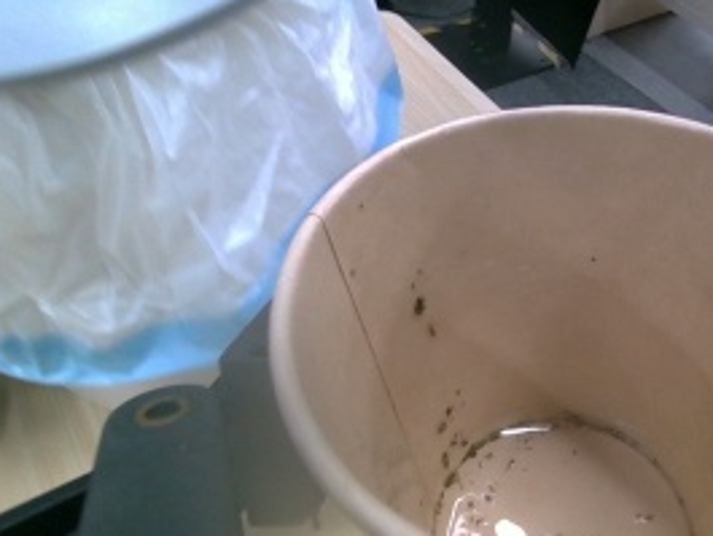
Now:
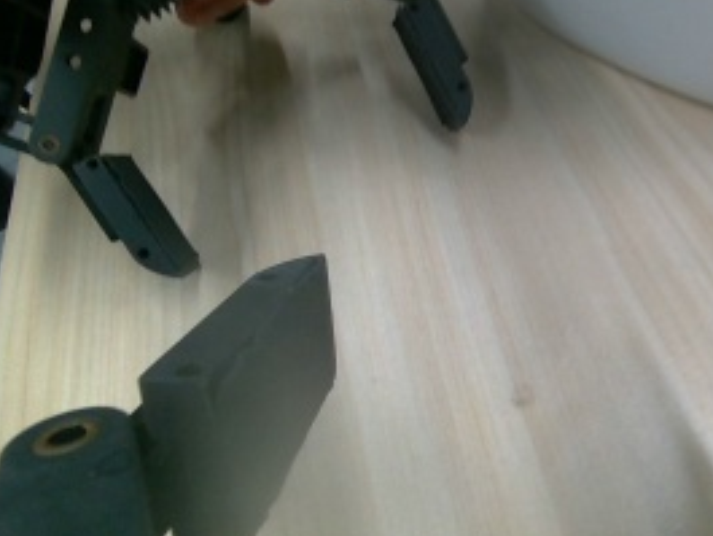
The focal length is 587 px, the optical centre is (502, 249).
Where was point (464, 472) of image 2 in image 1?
out of view
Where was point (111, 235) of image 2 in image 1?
out of view
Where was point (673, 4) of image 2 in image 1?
hidden
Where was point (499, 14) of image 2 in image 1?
hidden
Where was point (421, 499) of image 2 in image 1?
out of view
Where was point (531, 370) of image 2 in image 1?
out of view
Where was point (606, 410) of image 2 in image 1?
out of view
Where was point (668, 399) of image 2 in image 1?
out of view
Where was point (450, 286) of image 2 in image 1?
out of view
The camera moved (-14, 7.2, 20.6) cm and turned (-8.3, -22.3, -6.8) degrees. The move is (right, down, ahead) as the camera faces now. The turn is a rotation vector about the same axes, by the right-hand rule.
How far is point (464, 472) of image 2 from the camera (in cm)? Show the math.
Same point in image 1: out of view, so can't triangulate
Estimated depth ≈ 14.1 cm
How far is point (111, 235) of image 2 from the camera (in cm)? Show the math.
Same point in image 1: out of view, so can't triangulate
Estimated depth ≈ 16.5 cm
